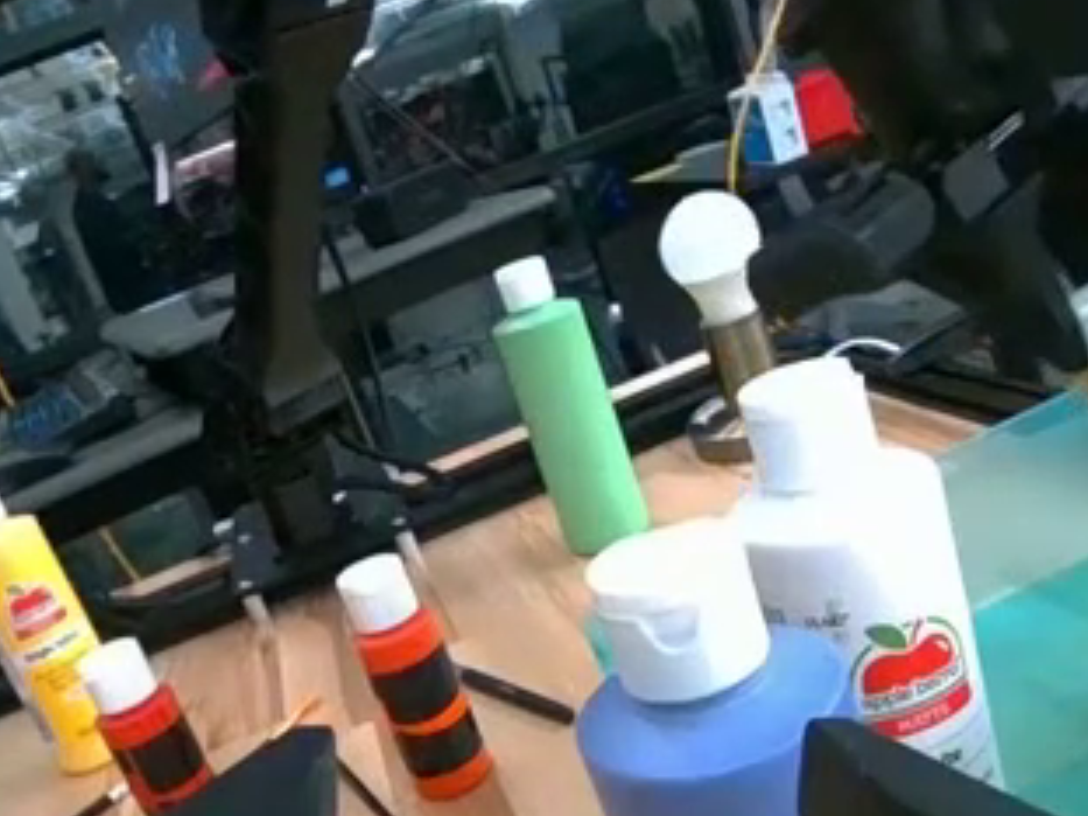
distance camera to the white cap at (673, 583)	189 millimeters
estimated width of the white cap at (673, 583)	26 millimeters
the small purple bottle at (711, 702) depth value	193 millimeters
